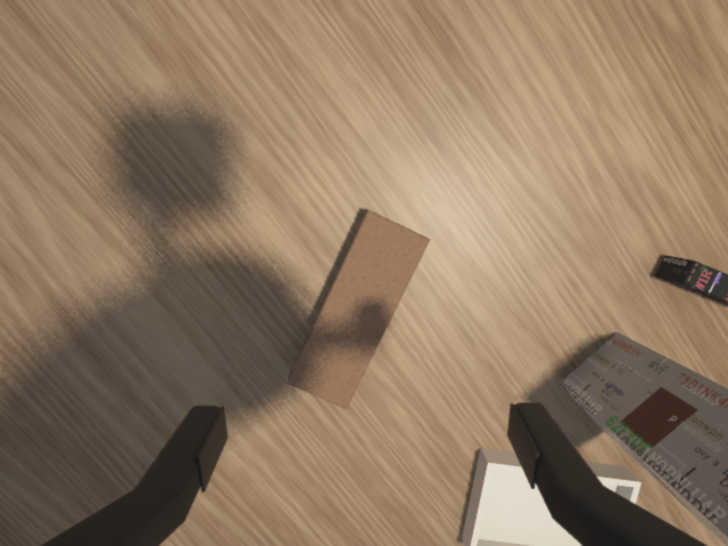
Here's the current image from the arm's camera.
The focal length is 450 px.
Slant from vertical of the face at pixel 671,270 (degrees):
0
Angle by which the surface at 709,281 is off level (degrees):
0
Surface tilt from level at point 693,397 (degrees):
90
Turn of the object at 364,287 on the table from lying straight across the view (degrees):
65
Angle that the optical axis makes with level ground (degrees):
80
